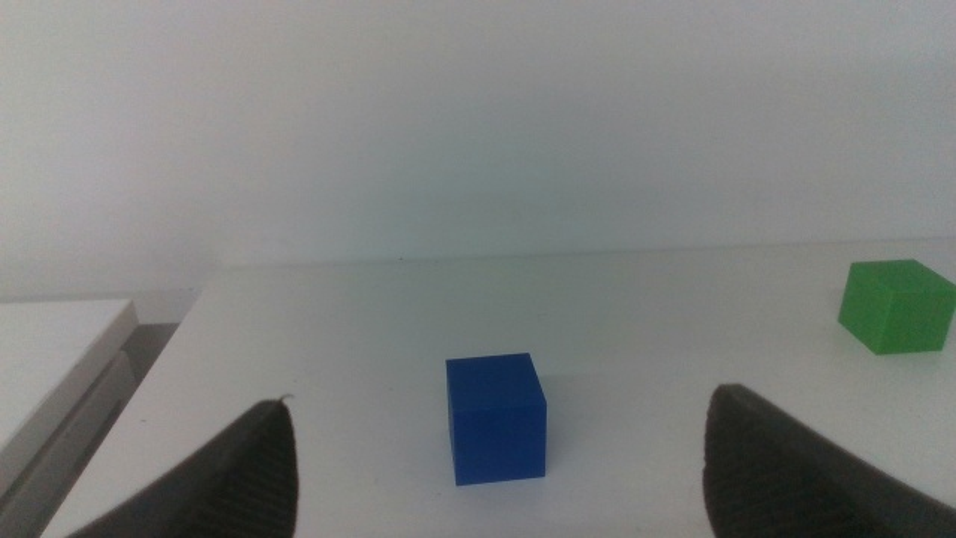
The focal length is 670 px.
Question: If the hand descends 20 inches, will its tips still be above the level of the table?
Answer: no

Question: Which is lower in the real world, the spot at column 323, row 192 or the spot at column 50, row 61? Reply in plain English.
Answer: The spot at column 323, row 192 is lower.

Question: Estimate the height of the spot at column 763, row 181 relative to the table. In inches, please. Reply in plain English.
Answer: Its height is 2.5 inches.

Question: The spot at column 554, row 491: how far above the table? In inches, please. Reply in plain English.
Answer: It's 0.0 inches up.

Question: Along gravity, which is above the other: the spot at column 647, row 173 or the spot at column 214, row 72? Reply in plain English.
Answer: The spot at column 214, row 72 is higher.

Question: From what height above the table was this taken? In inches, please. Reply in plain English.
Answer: The camera is at 10.8 inches.

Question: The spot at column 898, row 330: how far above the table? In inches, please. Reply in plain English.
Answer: It's 0.8 inches up.

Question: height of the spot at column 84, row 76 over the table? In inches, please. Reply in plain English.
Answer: It's 7.0 inches up.

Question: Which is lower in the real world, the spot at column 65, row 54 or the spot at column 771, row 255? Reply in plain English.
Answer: It's the spot at column 771, row 255.

